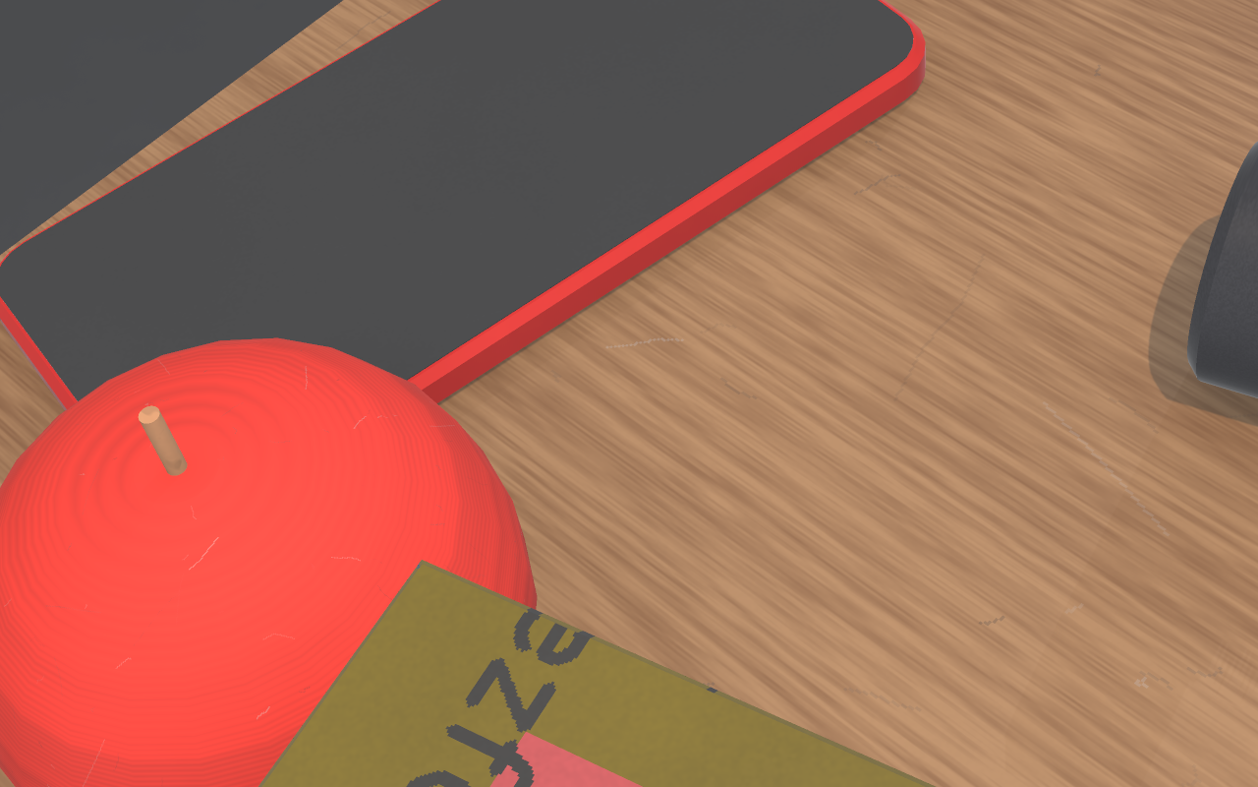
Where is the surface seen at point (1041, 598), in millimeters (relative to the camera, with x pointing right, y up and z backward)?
(59, -29, -289)

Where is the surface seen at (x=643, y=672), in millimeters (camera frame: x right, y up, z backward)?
(1, -27, -197)

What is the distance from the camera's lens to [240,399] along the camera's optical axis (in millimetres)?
245

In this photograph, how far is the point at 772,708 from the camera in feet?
0.931

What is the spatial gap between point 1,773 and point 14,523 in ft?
0.219

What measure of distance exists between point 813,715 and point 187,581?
0.311 feet

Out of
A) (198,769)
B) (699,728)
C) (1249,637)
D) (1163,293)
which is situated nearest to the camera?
(699,728)

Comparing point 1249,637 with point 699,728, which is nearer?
point 699,728

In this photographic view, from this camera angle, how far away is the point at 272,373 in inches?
9.84

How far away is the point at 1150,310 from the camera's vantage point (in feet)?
1.042

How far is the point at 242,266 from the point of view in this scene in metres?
0.338

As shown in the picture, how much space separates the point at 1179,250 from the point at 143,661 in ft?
0.588

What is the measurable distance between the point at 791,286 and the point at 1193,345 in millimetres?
69

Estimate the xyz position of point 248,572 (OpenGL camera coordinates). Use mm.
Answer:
(-43, -20, -231)

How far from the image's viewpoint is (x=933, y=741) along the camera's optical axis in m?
0.277

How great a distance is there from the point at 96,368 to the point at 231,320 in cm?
2.3

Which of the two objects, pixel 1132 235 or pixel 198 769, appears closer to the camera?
pixel 198 769

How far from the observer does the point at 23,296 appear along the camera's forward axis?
1.119ft

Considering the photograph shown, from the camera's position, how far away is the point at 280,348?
25.7 cm

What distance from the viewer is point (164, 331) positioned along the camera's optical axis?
0.332 metres

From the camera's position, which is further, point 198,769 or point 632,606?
point 632,606

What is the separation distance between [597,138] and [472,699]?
165mm

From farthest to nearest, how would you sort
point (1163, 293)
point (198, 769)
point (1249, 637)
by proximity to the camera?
point (1163, 293), point (1249, 637), point (198, 769)
